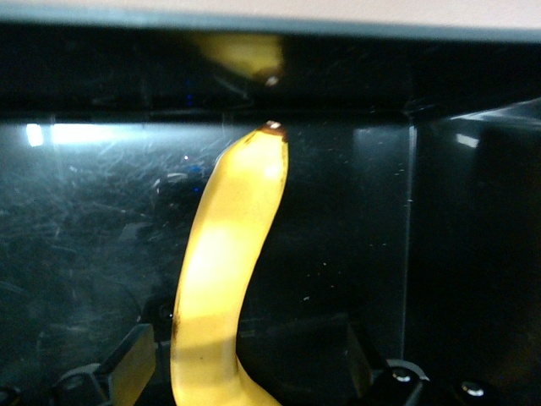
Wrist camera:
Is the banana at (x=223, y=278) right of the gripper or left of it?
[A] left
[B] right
A
